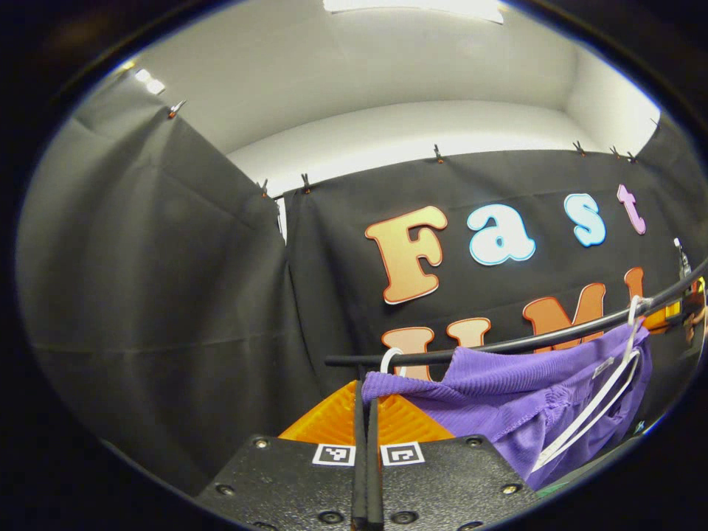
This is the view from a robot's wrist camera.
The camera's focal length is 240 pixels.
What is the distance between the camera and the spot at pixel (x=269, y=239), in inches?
about 31.8 inches

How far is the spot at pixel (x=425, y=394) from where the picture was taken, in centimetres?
about 12.6 centimetres

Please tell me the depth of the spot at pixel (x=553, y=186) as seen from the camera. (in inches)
about 24.3 inches

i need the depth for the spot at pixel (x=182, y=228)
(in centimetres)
about 40.9 centimetres

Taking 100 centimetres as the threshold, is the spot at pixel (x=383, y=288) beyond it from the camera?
nope

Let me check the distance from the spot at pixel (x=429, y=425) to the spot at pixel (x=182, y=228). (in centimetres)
about 55.3 centimetres

